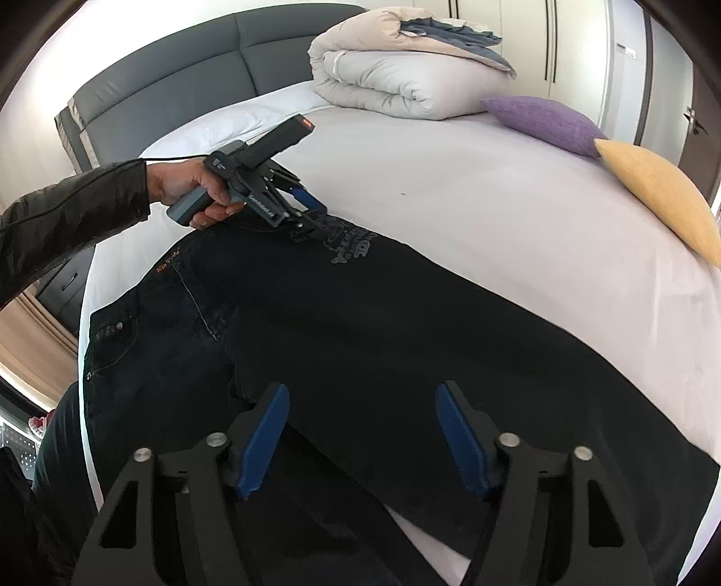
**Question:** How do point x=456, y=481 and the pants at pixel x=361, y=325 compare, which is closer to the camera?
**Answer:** Point x=456, y=481 is nearer the lens.

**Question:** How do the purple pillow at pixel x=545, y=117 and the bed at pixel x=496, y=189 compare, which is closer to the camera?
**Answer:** The bed is nearer the lens.

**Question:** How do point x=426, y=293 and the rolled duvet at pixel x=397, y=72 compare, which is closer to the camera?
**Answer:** Point x=426, y=293 is nearer the lens.

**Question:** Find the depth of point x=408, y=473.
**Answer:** Somewhere near 0.152 metres.

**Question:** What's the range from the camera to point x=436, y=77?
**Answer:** 0.552 metres.

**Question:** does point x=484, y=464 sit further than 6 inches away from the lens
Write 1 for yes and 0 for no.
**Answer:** 0

